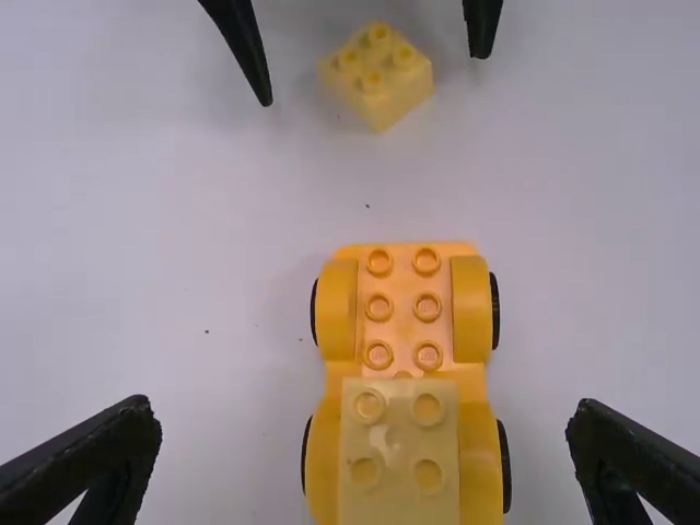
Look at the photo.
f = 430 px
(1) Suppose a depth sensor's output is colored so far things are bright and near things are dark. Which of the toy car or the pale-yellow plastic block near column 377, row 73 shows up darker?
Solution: the toy car
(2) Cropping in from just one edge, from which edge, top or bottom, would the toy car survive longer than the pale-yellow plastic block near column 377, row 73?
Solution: top
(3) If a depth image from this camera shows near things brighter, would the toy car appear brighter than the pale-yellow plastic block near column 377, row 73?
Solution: yes
